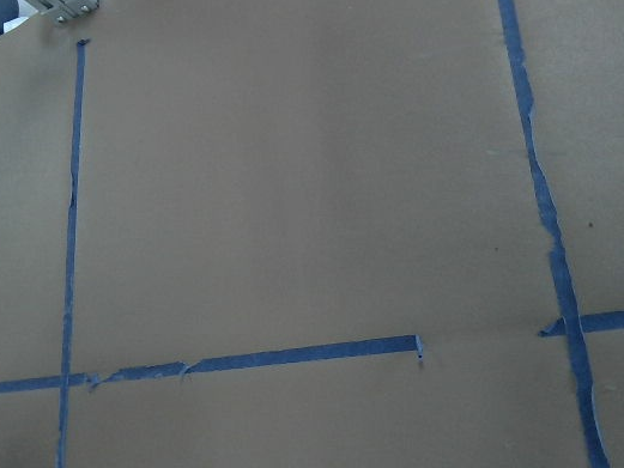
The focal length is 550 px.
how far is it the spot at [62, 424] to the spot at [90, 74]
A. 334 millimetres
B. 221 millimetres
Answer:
A
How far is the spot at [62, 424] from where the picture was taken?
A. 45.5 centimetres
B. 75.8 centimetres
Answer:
A
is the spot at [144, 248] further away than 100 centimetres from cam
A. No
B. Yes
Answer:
A
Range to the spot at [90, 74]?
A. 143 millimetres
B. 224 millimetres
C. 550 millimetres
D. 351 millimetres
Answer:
C
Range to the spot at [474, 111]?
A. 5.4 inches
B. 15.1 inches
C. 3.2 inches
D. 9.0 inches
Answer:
B
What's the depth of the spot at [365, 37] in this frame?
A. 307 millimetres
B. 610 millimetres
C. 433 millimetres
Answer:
C
